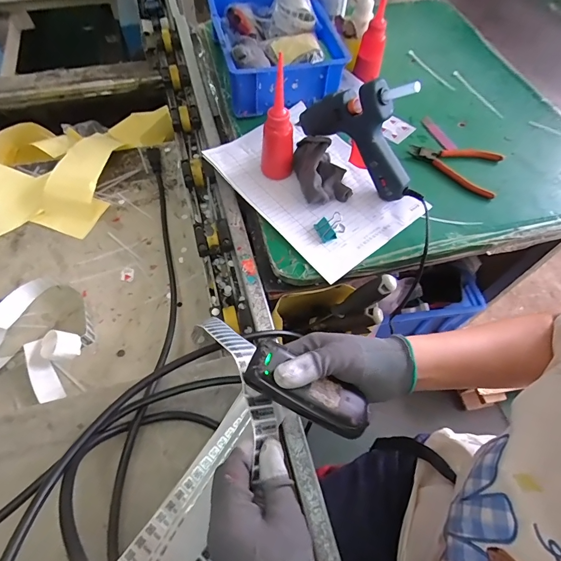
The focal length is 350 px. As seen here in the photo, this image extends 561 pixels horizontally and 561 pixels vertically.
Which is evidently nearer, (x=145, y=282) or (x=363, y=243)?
(x=363, y=243)

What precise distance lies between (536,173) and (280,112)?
438mm

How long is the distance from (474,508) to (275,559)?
14.9 cm

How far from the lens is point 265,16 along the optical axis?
2.365 feet

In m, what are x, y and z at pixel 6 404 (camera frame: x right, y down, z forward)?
(-0.358, 0.161, 0.460)

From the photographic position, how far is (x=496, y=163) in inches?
22.86

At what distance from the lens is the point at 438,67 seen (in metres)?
0.710

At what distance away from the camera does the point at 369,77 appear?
0.668m

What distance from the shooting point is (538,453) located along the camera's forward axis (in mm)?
239

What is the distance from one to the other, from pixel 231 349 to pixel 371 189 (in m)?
0.339

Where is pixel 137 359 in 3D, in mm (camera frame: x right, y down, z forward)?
(-201, 111, 495)

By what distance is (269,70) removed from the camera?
560 mm

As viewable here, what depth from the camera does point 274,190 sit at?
53.7 cm

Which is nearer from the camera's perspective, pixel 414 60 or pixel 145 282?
pixel 145 282

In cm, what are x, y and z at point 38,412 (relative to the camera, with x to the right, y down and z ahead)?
(-26.5, 14.5, 38.7)

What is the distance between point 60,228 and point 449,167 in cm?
65.5

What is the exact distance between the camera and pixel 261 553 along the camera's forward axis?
23.4 centimetres

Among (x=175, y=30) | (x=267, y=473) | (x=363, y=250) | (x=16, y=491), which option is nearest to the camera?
(x=267, y=473)

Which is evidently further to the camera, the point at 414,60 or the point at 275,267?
the point at 414,60

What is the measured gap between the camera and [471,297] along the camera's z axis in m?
0.821

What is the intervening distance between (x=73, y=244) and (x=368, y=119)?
50.3 centimetres

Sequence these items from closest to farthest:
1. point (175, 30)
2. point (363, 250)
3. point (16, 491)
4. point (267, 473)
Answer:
point (267, 473) < point (16, 491) < point (363, 250) < point (175, 30)

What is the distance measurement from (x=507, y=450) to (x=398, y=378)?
0.092m
